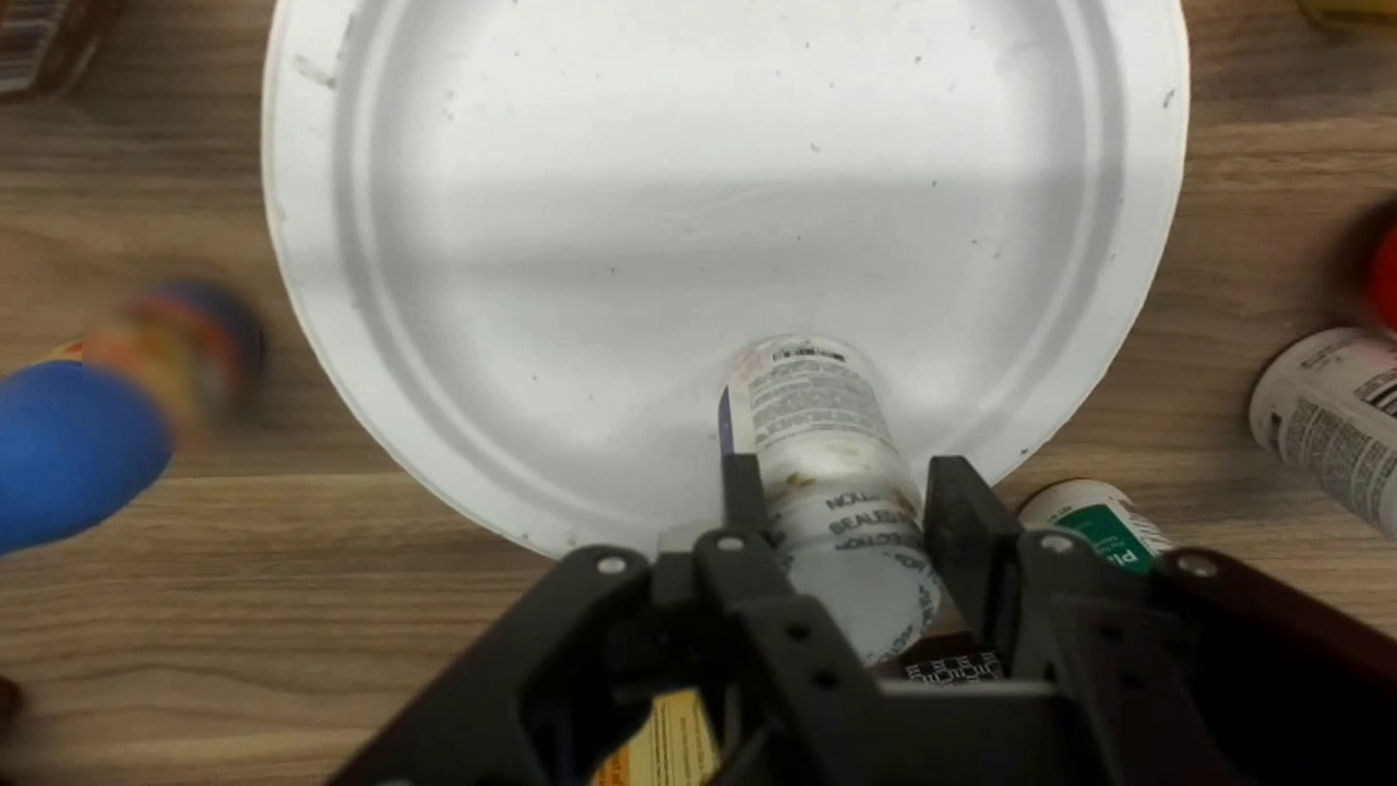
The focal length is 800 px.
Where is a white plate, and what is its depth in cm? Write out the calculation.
Location: (604, 187)
Edges: (285, 277), (1151, 277)
Size in pixels = 1151 − 285 = 866 px
True size ≈ 21.6 cm
Depth = focal length × true size ÷ size in pixels = 800 × 21.6 ÷ 866 = 20.0 cm
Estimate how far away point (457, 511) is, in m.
0.246
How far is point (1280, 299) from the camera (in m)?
0.239
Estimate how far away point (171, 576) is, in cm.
24.7
